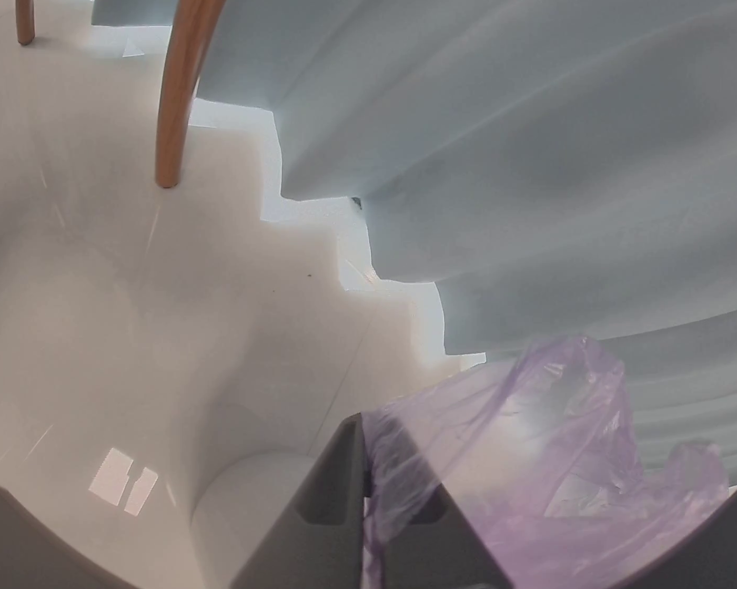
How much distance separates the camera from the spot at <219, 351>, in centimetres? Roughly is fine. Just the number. 26
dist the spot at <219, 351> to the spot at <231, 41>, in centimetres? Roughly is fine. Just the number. 34
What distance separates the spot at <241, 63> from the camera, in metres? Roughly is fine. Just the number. 0.24
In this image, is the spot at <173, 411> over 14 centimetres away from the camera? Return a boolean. true
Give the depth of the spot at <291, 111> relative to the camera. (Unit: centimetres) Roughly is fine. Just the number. 29
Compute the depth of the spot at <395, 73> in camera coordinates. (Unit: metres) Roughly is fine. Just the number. 0.18
